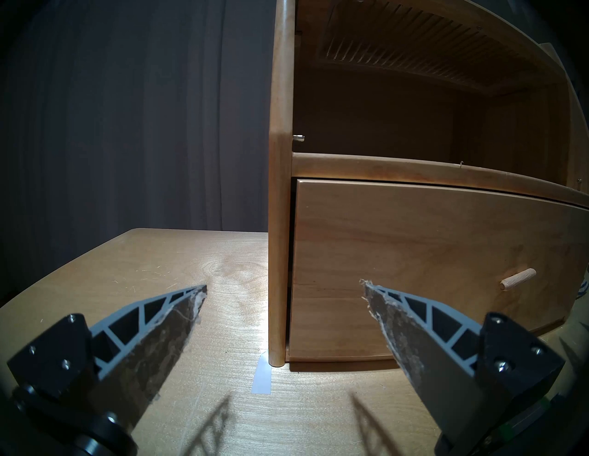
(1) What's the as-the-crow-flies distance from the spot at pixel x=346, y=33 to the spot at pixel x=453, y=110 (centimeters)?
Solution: 35.0 centimeters.
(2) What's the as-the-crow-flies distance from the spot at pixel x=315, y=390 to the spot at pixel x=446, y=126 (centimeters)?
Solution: 55.7 centimeters.
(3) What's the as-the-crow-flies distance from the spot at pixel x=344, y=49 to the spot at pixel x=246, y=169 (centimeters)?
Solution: 71.5 centimeters.
